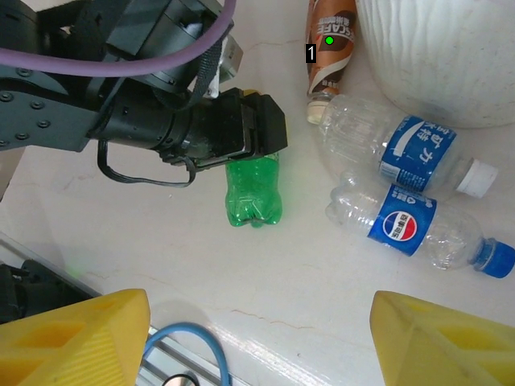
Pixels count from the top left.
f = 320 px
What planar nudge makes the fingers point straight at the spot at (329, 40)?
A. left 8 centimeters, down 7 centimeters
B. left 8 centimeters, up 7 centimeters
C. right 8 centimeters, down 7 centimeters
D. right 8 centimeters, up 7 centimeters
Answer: D.
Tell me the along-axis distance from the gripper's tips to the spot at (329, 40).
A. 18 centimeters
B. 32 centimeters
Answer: B.
